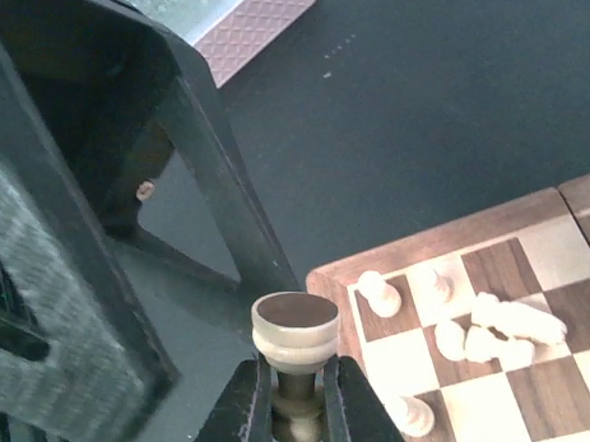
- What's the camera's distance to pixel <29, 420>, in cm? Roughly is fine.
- Roughly 7 centimeters.
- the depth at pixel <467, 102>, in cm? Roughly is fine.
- Roughly 33 centimeters.
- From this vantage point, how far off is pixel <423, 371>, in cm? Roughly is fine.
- Roughly 25 centimeters.
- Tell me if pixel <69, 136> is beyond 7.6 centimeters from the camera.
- Yes.
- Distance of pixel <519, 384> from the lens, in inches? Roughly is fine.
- Roughly 9 inches.
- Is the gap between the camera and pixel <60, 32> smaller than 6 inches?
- Yes.
